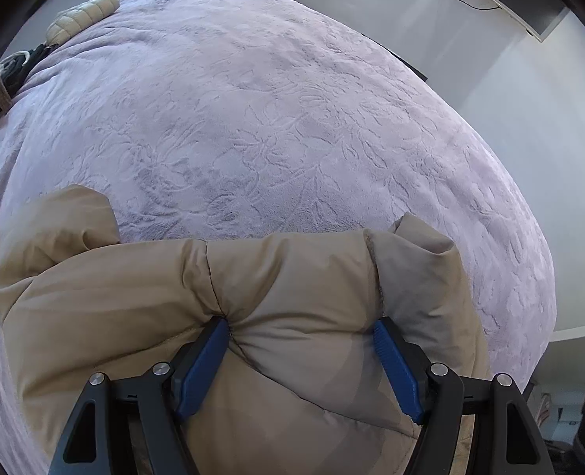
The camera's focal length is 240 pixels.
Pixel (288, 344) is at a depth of 14 cm.
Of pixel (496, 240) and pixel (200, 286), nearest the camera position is pixel (200, 286).
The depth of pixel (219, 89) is 25 cm.
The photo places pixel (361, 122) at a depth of 24 cm.
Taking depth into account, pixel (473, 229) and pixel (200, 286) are 28 cm apart.
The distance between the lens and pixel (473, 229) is 22 cm.
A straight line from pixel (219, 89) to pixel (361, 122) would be 17 cm long.
